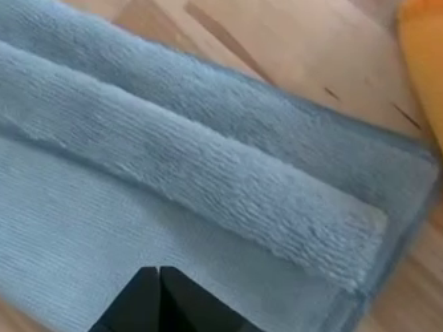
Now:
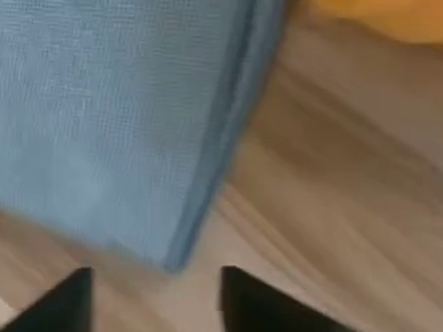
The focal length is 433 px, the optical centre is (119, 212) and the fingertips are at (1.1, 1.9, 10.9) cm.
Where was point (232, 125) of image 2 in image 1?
[352, 312]
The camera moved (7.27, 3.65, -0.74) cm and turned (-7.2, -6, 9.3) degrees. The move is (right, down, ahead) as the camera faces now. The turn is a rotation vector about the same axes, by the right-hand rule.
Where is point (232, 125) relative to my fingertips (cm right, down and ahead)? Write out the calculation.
In image 1: (352, 312)
Lens distortion: small
Without the rotation = (352, 312) rotated by (7.2, 6, -9.3) degrees = (419, 217)
Shift in x = 419 - 232 = 187 px
Pixels from centre = 419 - 119 = 300 px
Depth = (focal length · move right - pixels from centre · move ahead) / shift = (433 · 7.27 - 300 · (-0.74)) / 187 = (3147.91 - (-222)) / 187 = 3369.91 / 187 = 18.0 cm
Right of the camera = (x - centre x) · depth / focal length = (232 - 119) · 18.0 / 433 = 4.7 cm
Down from the camera = (y - centre y) · depth / focal length = (125 - 212) · 18.0 / 433 = -3.6 cm
From the fingertips = (right, down, depth) - fingertips = (4.7, -3.6, 18.0) - (1.1, 1.9, 10.9) = (3.6, -5.5, 7.1) cm
Would closing now pinch that exact spot? no
